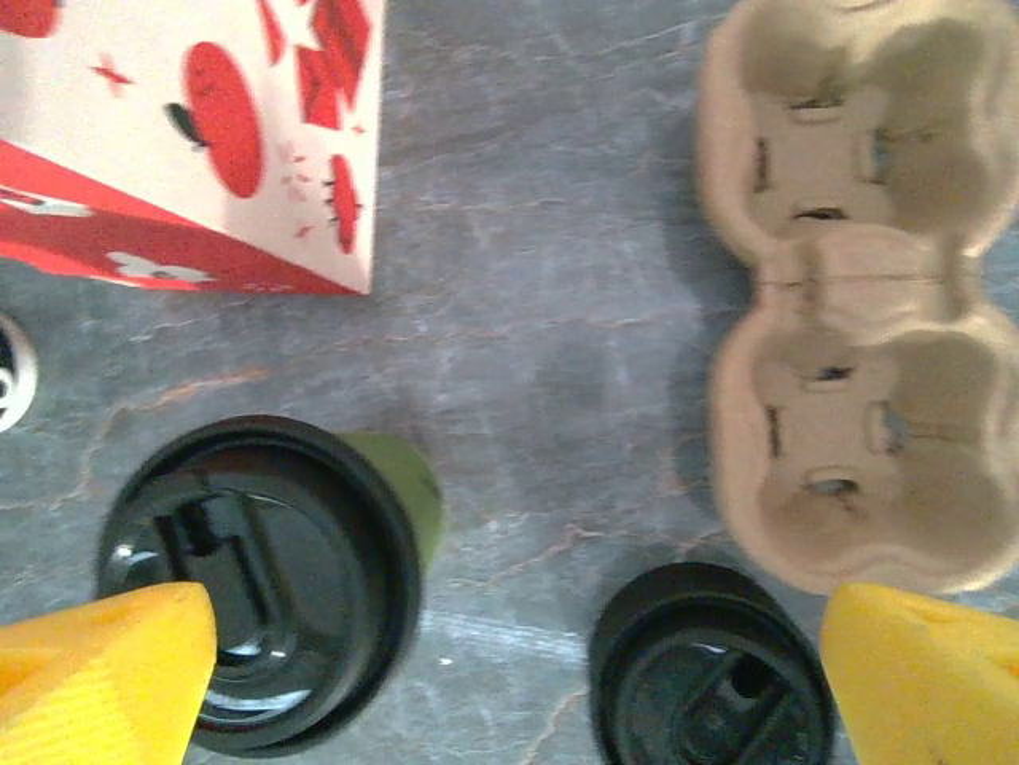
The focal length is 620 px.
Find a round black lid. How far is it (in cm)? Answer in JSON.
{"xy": [260, 509], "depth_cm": 15.2}
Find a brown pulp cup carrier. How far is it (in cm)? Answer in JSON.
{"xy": [857, 142], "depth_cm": 24.7}
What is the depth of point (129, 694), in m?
0.07
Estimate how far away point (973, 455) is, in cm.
21.1
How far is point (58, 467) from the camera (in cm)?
28.9
